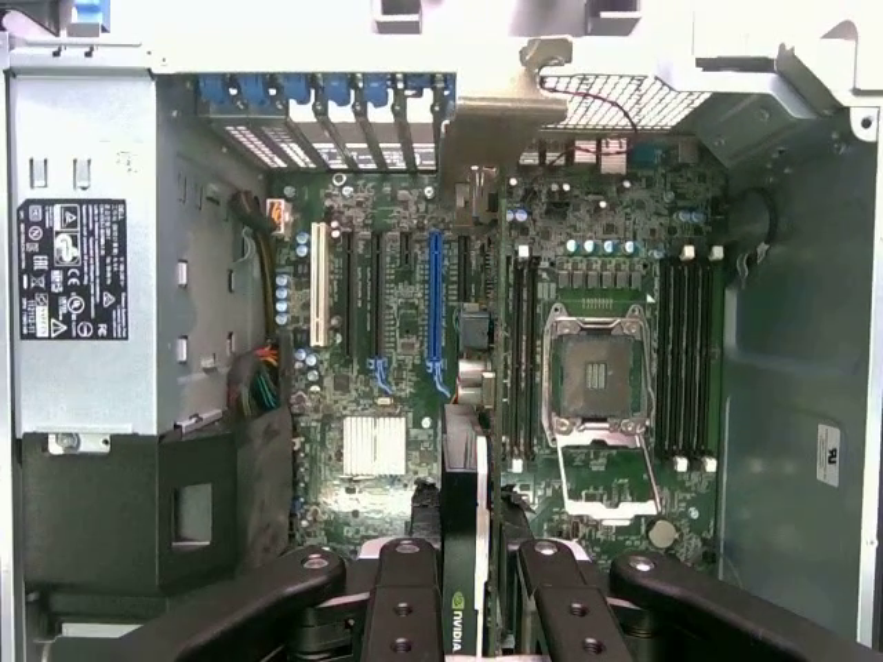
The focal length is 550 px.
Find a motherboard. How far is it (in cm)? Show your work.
Pixel: (556, 309)
Endpoints: (294, 350), (721, 356)
Span in the image = √((721 − 294)² + (356 − 350)²) = 427 px
Actual span ≈ 30.4 cm
Depth = focal length × actual span / span in the image = 550 × 30.4 / 427 = 39.2 cm
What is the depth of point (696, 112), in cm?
31.2
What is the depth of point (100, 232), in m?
0.24
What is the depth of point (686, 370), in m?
0.39
